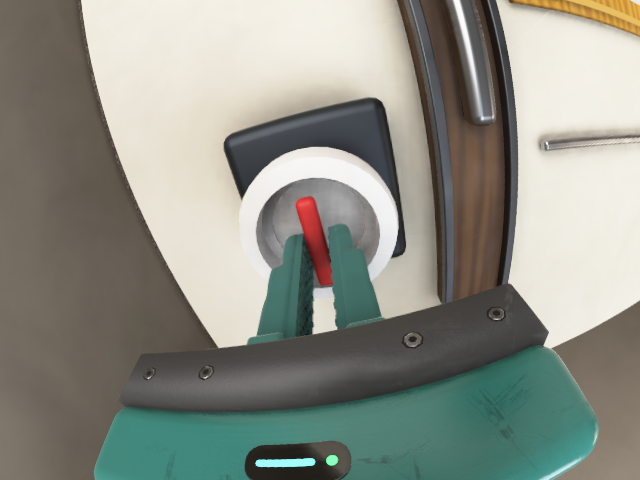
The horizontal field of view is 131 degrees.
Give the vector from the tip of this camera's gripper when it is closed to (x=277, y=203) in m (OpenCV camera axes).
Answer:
(-0.025, -0.024, 0.011)

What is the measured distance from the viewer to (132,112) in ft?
0.701

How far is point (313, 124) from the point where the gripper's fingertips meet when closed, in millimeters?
82

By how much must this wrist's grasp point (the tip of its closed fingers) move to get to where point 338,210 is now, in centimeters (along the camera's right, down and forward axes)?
(1.1, -2.0, 1.2)

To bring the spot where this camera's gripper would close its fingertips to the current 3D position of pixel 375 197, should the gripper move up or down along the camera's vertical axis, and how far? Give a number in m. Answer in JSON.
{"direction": "up", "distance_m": 0.025}

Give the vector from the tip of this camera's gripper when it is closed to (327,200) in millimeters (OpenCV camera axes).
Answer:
(4, -26, 9)

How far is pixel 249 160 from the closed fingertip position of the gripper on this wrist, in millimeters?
84

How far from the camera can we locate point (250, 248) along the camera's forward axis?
0.515 ft

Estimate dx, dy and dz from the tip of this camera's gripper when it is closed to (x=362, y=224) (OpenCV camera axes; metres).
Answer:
(0.025, -0.012, 0.016)

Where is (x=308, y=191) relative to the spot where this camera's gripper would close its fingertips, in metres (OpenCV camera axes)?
(-0.007, -0.031, 0.007)

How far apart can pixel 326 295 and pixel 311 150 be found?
87 mm

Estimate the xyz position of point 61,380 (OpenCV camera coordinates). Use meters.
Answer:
(-0.789, 0.429, 0.518)

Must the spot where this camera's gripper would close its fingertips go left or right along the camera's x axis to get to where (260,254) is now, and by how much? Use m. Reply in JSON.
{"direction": "left", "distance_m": 0.034}

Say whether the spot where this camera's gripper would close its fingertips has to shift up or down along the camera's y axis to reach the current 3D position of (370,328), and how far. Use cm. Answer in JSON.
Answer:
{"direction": "down", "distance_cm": 1.8}

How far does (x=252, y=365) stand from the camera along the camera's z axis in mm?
61

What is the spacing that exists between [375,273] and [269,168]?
0.085 meters

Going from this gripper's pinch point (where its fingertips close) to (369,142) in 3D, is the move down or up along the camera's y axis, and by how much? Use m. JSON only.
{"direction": "up", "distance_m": 0.069}

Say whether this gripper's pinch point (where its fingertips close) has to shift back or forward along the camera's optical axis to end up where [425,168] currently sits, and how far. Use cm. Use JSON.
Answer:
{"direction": "forward", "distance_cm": 8.5}

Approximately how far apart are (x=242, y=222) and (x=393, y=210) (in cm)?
8.2

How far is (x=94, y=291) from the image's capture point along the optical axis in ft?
2.508
